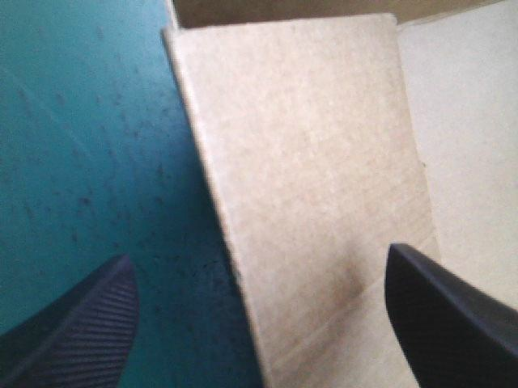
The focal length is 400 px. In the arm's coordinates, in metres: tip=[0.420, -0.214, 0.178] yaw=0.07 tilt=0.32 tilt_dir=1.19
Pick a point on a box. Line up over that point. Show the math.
Box: at (353, 135)
Going straight down, the gripper lands at: (261, 278)
Offset right in the image: about 0.034 m
Offset up in the image: about 0.043 m
Image right, in the arm's axes = (cos(yaw), sin(yaw)) = (cos(0.07), sin(0.07)) = (0.998, 0.070)
Image up, in the arm's axes = (-sin(yaw), cos(yaw)) = (-0.070, 0.998)
Move = offset right * image right + offset up * image up = 0.034 * (0.998, 0.070) + 0.043 * (-0.070, 0.998) = (0.031, 0.045) m
New position = tip + move = (0.420, -0.214) + (0.031, 0.045) = (0.451, -0.169) m
Length of the move = sqrt(0.031^2 + 0.045^2) = 0.055 m
Lined up before the move (within 0.02 m)? 0.055 >= 0.02, so no
